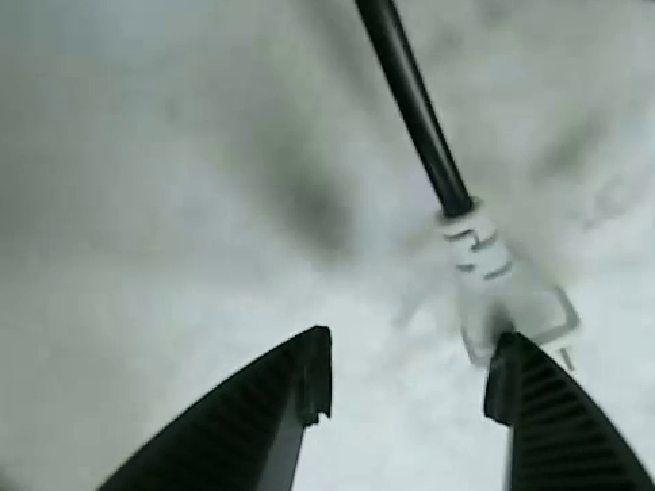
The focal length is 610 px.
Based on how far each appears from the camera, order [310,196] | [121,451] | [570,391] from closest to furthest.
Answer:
1. [570,391]
2. [310,196]
3. [121,451]

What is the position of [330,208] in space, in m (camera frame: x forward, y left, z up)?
(0.127, -0.001, 0.008)

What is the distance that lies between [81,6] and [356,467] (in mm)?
122

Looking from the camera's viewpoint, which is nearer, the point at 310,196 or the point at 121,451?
the point at 310,196

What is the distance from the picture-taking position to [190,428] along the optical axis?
0.328 ft

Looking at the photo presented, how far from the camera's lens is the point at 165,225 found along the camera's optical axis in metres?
0.132

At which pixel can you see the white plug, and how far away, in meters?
[502,292], 0.132 meters

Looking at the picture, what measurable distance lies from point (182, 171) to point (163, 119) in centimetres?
1.1

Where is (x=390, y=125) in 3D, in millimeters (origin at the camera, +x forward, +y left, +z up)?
(118, -12, 23)

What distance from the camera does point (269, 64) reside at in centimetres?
11.5

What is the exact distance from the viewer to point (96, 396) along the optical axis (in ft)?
0.508

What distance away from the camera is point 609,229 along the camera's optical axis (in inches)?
4.88

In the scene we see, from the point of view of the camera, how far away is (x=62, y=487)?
0.559 feet

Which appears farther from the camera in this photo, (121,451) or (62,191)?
(121,451)

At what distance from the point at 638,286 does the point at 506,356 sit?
36 mm

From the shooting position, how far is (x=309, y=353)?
12.2cm

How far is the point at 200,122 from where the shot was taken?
0.122 metres
